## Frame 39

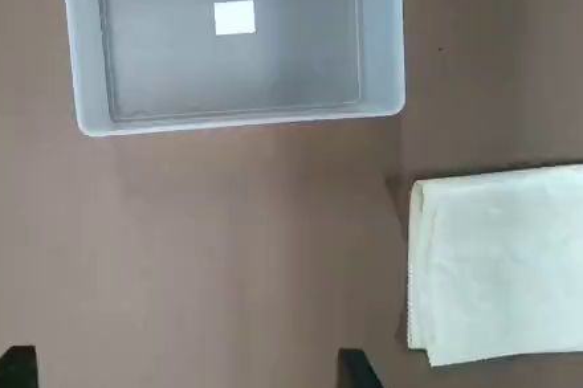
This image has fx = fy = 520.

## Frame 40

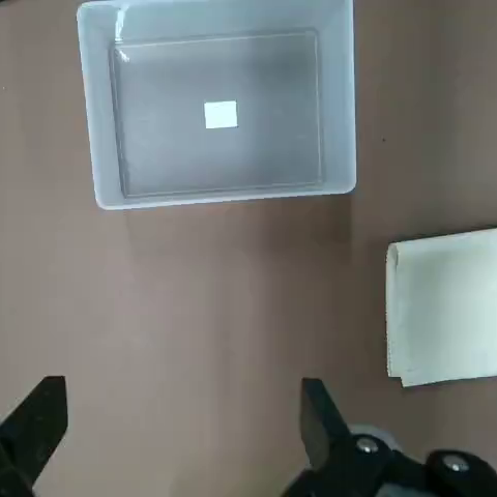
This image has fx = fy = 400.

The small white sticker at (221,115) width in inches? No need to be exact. 2
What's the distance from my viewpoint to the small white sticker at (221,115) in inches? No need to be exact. 23
